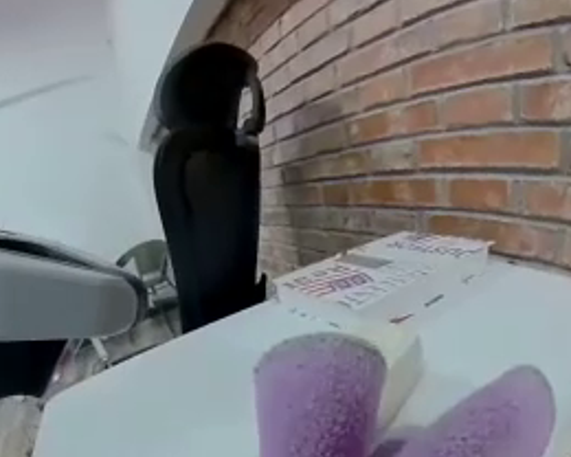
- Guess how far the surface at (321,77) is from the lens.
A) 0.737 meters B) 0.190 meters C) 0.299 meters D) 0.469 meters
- A)
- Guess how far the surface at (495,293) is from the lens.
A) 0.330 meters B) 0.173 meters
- A)
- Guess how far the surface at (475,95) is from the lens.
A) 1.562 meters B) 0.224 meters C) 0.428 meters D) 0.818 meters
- C)
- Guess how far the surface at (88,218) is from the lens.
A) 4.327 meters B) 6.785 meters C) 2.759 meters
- C)
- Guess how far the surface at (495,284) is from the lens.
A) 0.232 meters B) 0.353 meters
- B)
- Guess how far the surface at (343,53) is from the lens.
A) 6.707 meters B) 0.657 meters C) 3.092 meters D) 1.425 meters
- B)
